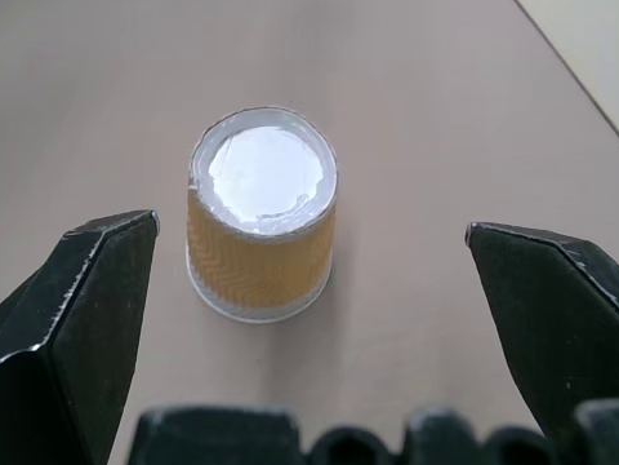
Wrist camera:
How far away from the viewer does the spot at pixel (610, 124) sit, in inches? Answer: 12.1 inches
Given the spot at pixel (517, 18) and the spot at pixel (246, 147), return the one farther from the camera. Answer: The spot at pixel (517, 18)
30 inches: is the spot at pixel (231, 27) farther than that from the camera? Answer: No
Depth to the spot at pixel (348, 1), please. Measure in inches. Answer: 12.7 inches
Checking: how far is the spot at pixel (285, 252) from my camera right now, in inches? Answer: 7.0 inches
From this vantage point, how far off is the spot at pixel (295, 359), in inches? Answer: 8.9 inches
How much distance lies between the spot at pixel (246, 147) and the spot at pixel (517, 18), point to point, in inches? Answer: 9.8 inches
